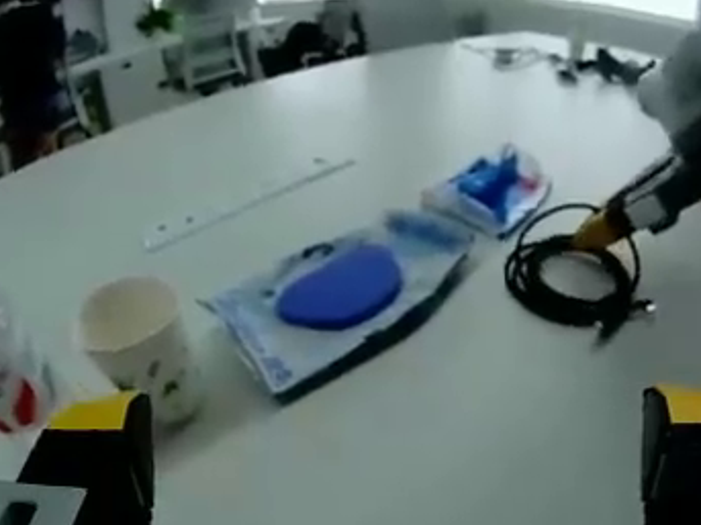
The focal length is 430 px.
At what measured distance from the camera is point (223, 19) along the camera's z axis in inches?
111.53

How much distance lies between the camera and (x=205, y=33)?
108.55 inches

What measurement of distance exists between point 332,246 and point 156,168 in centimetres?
38.6

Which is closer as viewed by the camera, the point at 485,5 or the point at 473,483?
the point at 473,483

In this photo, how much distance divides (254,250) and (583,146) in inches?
19.17

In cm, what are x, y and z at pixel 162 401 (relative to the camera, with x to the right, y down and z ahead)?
(-11.6, 8.7, 24.1)

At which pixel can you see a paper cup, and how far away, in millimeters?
(142, 344), 213 millimeters

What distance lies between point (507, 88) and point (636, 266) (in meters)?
0.645

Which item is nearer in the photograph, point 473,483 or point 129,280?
point 473,483

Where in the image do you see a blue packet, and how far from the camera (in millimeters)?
(495, 191), 432 millimeters

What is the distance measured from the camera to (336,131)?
668 mm

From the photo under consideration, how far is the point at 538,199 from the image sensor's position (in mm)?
444

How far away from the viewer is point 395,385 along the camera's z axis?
277mm

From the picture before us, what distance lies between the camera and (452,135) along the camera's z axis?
618 mm

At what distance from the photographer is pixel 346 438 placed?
0.811ft

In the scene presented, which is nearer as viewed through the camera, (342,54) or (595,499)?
(595,499)

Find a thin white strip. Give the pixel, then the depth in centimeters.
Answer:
[250, 199], 50.8 centimeters

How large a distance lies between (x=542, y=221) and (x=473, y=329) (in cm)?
17.4

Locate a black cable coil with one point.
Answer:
(571, 274)

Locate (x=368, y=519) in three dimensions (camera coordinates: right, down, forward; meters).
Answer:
(0.007, 0.138, 0.203)

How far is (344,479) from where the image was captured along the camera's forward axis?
22.5 centimetres
